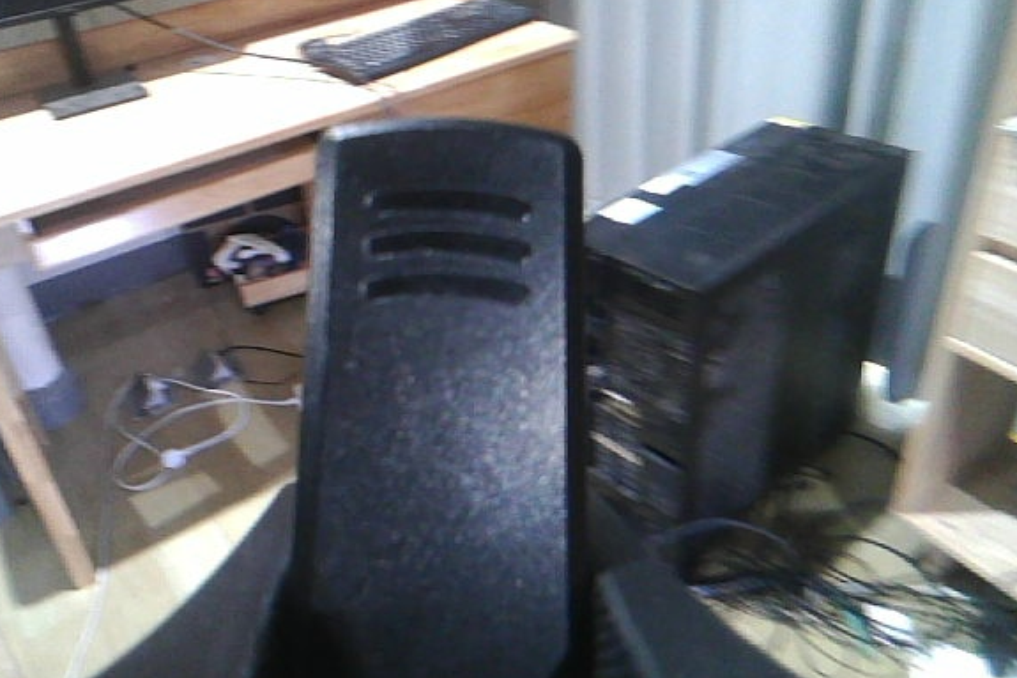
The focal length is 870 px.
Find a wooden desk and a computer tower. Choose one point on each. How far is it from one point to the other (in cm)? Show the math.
Wooden desk: pixel (156, 147), depth: about 128.8 cm
Computer tower: pixel (756, 326), depth: about 123.6 cm
Gap in the image plane: about 90.1 cm
Depth gap = 128.8 - 123.6 = 5.2 cm
Total distance = sqrt(gap in the image plane^2 + depth gap^2) = sqrt(90.1^2 + 5.2^2) = 90.2 cm
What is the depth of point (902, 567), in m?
1.397
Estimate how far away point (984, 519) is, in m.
1.347
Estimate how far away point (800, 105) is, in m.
1.611
